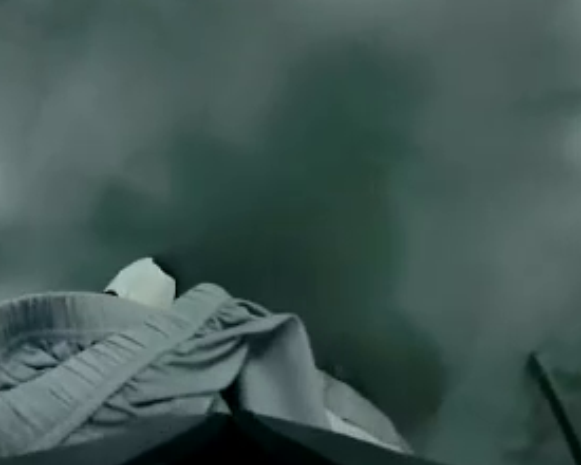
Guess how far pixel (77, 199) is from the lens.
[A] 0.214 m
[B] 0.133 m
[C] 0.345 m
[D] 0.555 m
D
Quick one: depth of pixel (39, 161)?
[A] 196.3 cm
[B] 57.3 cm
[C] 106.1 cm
B
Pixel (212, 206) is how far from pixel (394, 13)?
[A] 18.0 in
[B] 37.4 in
A
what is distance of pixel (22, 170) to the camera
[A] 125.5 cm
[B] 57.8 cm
B
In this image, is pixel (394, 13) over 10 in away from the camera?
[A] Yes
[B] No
A
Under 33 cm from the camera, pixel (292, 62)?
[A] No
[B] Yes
A
